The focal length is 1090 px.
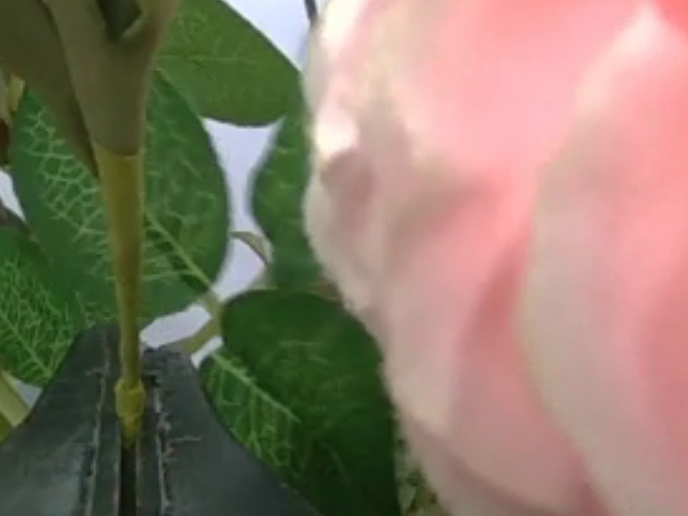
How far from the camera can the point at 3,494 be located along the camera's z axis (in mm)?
88

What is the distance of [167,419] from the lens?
111 mm

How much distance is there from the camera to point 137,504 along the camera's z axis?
9.0 centimetres

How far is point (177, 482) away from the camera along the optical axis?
3.67 inches
